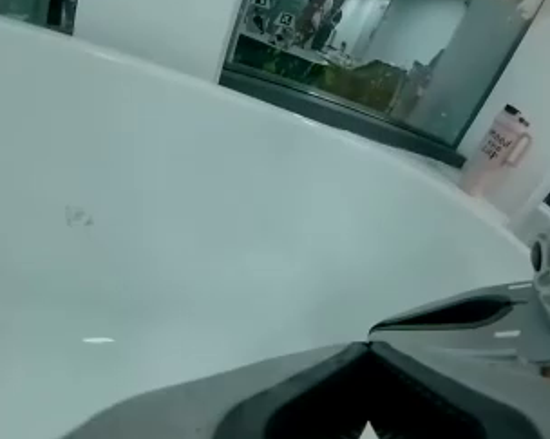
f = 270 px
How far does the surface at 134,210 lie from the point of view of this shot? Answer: about 0.39m
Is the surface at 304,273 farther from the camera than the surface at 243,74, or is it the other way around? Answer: the surface at 243,74
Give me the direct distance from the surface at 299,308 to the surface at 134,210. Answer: about 0.30m
